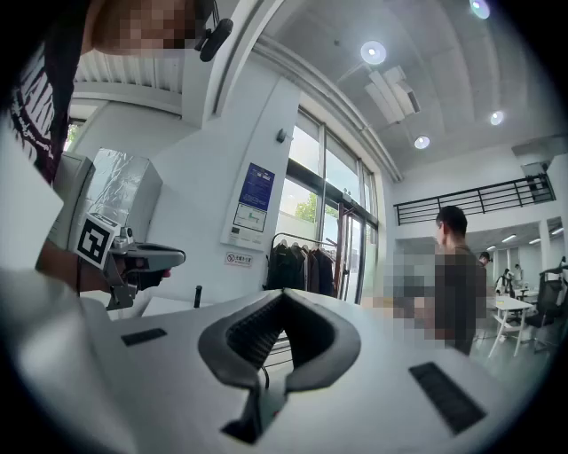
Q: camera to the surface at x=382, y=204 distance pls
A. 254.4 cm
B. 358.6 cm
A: B
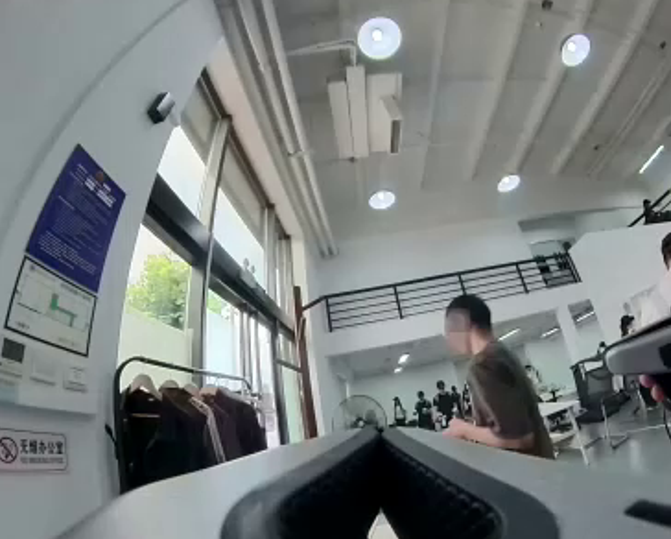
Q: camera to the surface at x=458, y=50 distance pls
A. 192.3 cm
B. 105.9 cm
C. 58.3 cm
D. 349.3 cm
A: D
